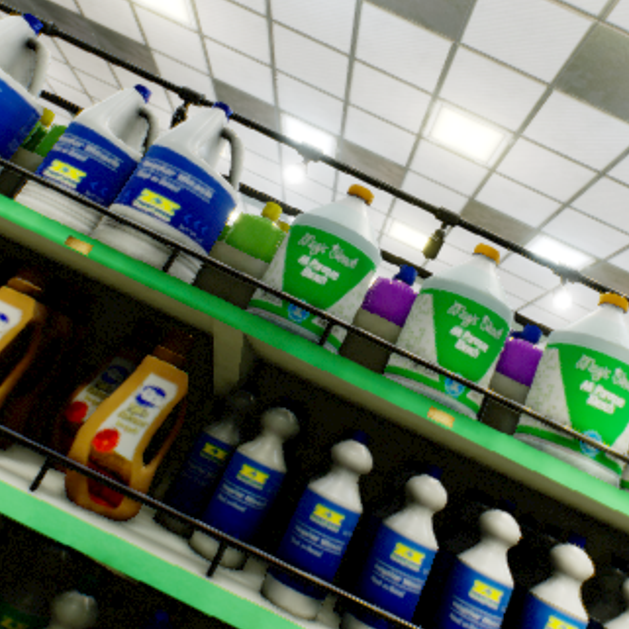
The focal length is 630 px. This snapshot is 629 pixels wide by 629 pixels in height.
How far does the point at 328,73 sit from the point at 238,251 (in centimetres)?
458

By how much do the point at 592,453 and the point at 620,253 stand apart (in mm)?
6036

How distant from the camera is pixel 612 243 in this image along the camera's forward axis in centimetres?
679

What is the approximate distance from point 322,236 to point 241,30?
5217 mm

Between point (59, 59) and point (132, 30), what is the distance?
266 centimetres

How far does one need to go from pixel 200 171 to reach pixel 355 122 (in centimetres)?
551

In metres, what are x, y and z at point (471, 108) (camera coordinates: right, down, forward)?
(1.50, -1.97, 5.62)

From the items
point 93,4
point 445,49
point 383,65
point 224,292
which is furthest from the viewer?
point 93,4

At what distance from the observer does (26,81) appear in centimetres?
213

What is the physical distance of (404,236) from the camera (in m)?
9.71

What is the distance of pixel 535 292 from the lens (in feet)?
30.7

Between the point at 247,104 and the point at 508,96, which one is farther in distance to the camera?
the point at 247,104

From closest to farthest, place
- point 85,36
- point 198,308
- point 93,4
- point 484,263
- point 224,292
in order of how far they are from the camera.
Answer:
1. point 198,308
2. point 484,263
3. point 224,292
4. point 93,4
5. point 85,36

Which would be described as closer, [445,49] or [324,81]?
[445,49]

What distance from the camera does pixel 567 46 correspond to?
4273mm

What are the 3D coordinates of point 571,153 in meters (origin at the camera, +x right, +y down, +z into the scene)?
(2.44, -1.53, 5.54)

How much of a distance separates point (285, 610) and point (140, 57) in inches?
313

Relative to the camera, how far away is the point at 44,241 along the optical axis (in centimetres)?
183

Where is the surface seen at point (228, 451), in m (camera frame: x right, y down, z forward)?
(-0.23, 0.38, 1.94)

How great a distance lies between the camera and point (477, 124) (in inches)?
229

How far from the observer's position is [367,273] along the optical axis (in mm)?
1946

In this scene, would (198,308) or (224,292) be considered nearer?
(198,308)

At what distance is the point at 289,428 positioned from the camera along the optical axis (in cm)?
186
